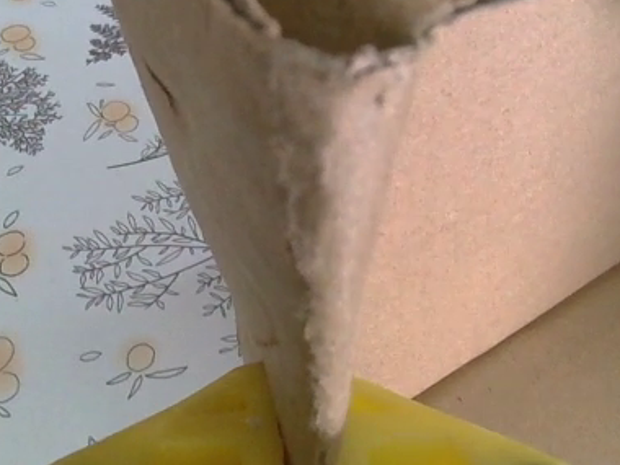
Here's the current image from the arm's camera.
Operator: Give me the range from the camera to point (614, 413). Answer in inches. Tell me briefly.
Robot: In camera coordinates, point (614, 413) has a depth of 7.6 inches.
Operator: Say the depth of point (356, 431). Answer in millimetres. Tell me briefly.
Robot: From where the picture was taken, point (356, 431) is about 75 millimetres away.
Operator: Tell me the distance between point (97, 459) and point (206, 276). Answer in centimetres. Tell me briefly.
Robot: The distance separating point (97, 459) and point (206, 276) is roughly 13.5 centimetres.
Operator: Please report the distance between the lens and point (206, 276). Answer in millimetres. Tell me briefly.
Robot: The distance from the camera to point (206, 276) is 204 millimetres.
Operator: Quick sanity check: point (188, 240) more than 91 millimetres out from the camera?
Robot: yes
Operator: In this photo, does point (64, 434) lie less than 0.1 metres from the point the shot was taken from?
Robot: no
